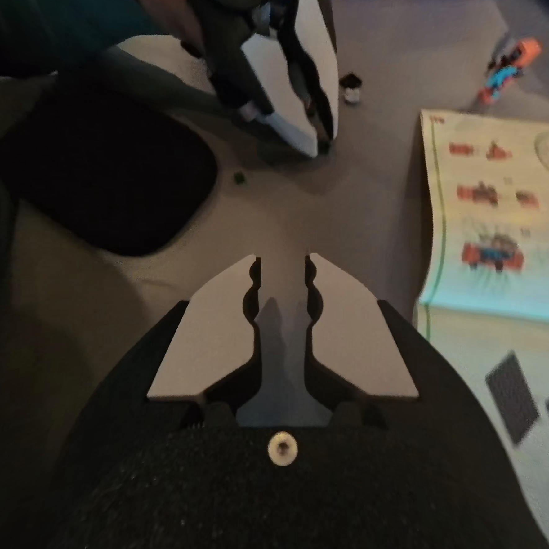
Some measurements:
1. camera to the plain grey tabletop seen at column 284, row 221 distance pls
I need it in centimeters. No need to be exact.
21 cm
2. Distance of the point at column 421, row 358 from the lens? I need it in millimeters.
71 mm
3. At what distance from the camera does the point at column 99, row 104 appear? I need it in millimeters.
229 mm
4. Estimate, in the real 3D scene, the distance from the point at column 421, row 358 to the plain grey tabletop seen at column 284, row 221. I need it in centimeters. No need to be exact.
15 cm
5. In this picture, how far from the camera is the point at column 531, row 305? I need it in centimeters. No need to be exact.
16 cm
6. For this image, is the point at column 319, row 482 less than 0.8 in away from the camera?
no
